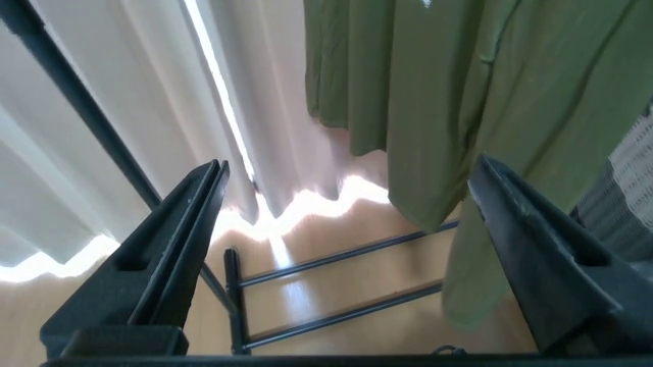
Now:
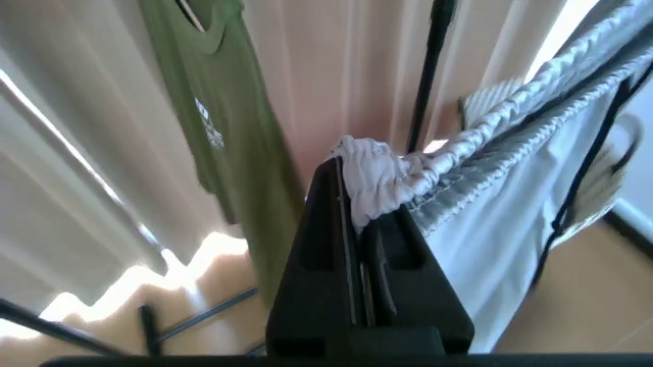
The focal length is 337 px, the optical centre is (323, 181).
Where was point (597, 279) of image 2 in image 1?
out of view
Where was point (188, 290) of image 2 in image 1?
[273, 243]
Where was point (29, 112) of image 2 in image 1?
out of view
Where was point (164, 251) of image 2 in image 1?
[260, 198]
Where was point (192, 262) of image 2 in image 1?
[282, 216]
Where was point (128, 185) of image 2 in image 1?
[247, 107]
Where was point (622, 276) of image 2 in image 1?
out of view
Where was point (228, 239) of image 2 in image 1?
[320, 199]
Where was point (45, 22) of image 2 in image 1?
out of view
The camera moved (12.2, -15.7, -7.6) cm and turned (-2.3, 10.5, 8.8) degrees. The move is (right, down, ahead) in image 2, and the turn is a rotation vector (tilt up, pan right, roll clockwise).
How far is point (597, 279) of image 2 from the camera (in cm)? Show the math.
In image 1: out of view, so can't triangulate
Depth by eye ≈ 106.6 cm
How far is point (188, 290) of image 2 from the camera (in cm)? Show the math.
In image 1: (273, 243)
Lens distortion: small
Without the rotation = (273, 243) rotated by (2.3, -10.5, -8.8) degrees = (218, 243)
Parallax in y = 243 - 290 = -47 px
Pixels from centre = 243 - 181 = 62 px
Depth = (focal length × move down - pixels from centre × move ahead) / parallax = (337 × (-15.7) - 62 × (-7.6)) / (-47) = (-5290.9 - (-471.2)) / (-47) = -4819.7 / (-47) = 102.5 cm
